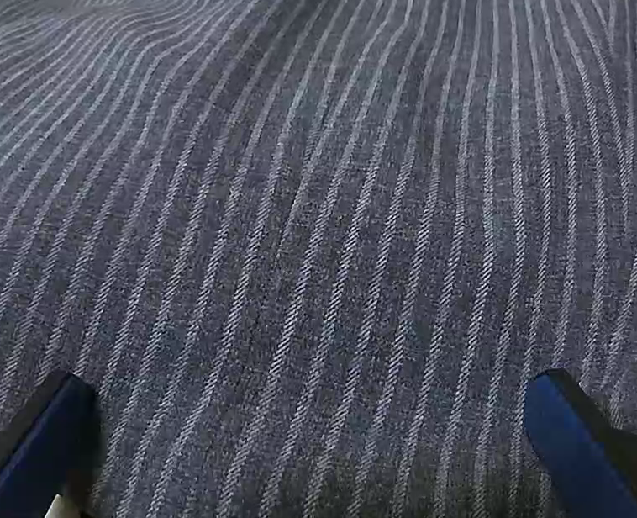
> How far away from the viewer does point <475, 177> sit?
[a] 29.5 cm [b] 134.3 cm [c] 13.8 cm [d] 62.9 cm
[c] 13.8 cm
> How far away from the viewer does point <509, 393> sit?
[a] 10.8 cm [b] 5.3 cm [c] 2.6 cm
[a] 10.8 cm
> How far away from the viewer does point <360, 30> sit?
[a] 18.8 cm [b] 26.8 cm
[a] 18.8 cm
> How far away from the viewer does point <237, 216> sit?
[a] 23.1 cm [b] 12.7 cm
[b] 12.7 cm
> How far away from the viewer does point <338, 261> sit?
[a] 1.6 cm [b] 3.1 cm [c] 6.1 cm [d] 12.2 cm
[d] 12.2 cm
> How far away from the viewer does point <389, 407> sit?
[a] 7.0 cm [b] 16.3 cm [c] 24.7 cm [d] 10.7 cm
[d] 10.7 cm
